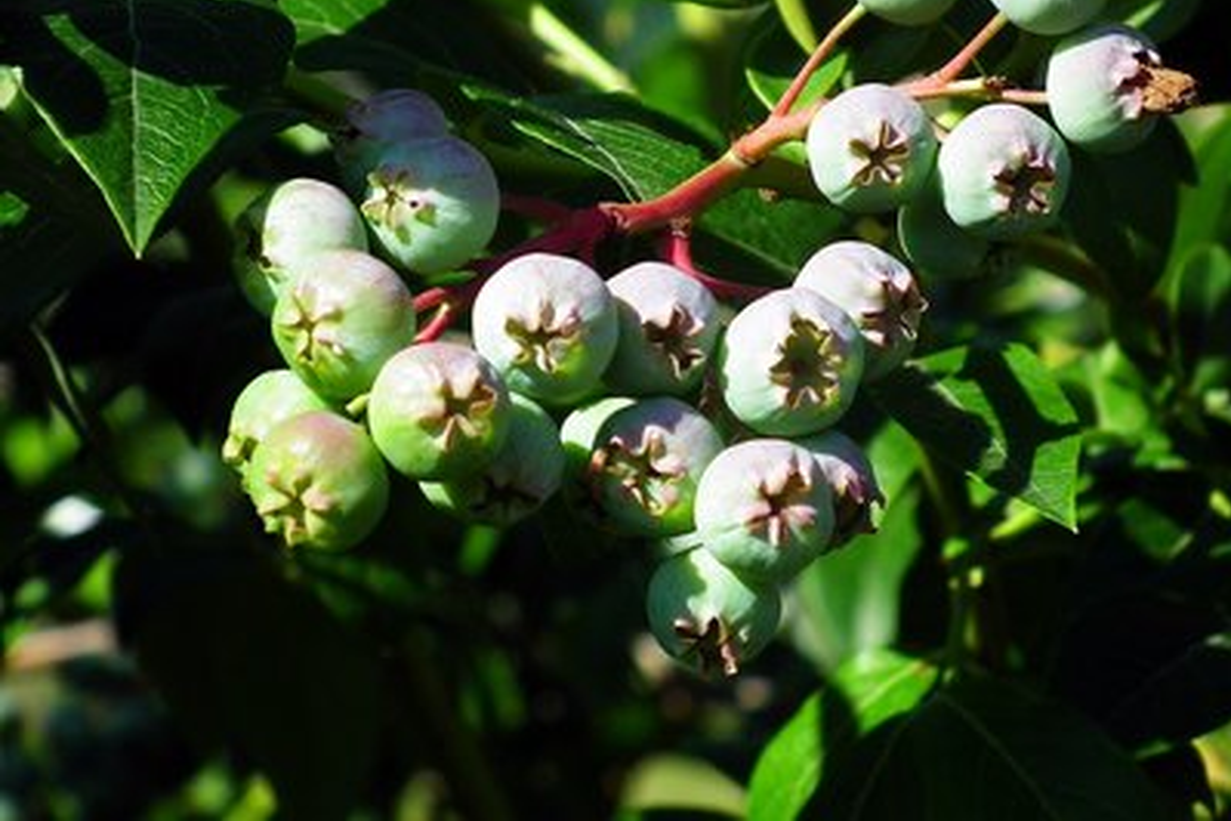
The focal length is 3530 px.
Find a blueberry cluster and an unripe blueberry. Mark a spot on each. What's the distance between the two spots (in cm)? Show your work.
Blueberry cluster: at (661, 334), depth ~ 27.7 cm
Unripe blueberry: at (547, 325), depth ~ 26.9 cm
Difference across the image ~ 0.9 cm
Depth difference = 27.7 - 26.9 = 0.8 cm
Distance = sqrt(difference across the image**2 + depth difference**2) = sqrt(0.9**2 + 0.8**2) = 1.2 cm
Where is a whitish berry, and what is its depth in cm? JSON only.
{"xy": [1112, 87], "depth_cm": 28.9}
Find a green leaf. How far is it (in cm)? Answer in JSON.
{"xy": [939, 745], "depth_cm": 35.6}
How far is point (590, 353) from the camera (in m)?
0.271
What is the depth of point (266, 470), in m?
0.272
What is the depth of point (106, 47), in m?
0.286
